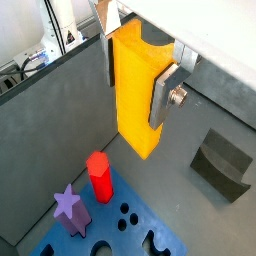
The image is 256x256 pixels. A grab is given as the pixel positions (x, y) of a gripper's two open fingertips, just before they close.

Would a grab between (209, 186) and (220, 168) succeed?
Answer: Yes

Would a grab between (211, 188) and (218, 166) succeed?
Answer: Yes

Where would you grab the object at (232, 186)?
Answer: [[203, 178], [213, 160]]

